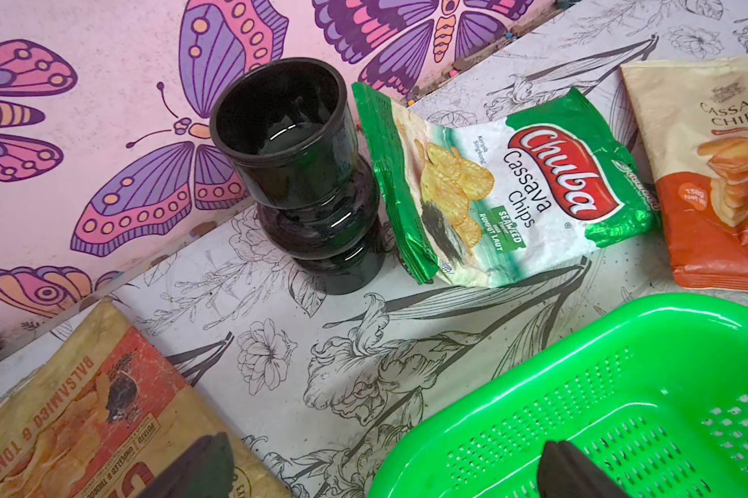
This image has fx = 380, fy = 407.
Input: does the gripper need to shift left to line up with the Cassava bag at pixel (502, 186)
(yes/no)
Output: No.
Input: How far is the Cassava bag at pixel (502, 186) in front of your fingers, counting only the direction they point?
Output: 319 mm.
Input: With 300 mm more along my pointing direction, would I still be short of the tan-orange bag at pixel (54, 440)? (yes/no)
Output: No.
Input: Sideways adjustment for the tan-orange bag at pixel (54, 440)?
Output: 294 mm to the left.
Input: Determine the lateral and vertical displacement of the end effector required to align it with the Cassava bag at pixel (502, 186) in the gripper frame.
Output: 121 mm to the right, 43 mm down.
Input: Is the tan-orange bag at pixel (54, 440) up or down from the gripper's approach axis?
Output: Down.
